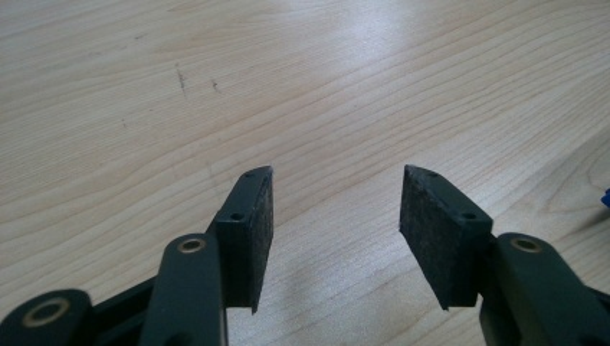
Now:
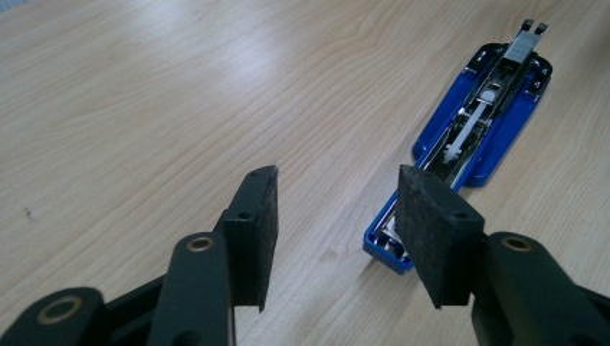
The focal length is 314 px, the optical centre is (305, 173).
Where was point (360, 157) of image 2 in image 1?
[575, 116]
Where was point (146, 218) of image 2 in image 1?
[319, 115]
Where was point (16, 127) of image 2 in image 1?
[211, 14]
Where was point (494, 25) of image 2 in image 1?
out of view
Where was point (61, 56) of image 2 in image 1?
out of view
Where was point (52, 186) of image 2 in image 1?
[236, 68]
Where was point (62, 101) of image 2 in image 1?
[251, 0]
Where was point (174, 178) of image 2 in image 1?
[352, 86]
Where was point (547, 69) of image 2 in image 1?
out of view
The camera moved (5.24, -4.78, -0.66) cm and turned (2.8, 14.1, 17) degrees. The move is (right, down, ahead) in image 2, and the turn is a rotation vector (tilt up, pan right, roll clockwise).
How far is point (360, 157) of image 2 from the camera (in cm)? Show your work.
Match in image 1: (575, 116)
Lens distortion: small
With the camera's turn undone = (575, 116) rotated by (-2.8, -14.1, -17) degrees = (440, 85)
Disparity in x = 440 − 360 = 80 px
Pixels from centre = 440 − 305 = 135 px
Depth = (focal length × move right − pixels from centre × move ahead) ÷ disparity = (314 × 5.24 − 135 × (-0.66)) ÷ 80 = (1645.36 − (-89.1)) ÷ 80 = 1734.46 ÷ 80 = 21.7 cm
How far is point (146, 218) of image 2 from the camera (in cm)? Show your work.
Match in image 1: (319, 115)
Lens distortion: small
With the camera's turn undone = (319, 115) rotated by (-2.8, -14.1, -17) degrees = (226, 139)
Disparity in x = 226 − 146 = 80 px
Pixels from centre = 226 − 305 = -79 px
Depth = (focal length × move right − pixels from centre × move ahead) ÷ disparity = (314 × 5.24 − (-79) × (-0.66)) ÷ 80 = (1645.36 − 52.14) ÷ 80 = 1593.22 ÷ 80 = 19.9 cm
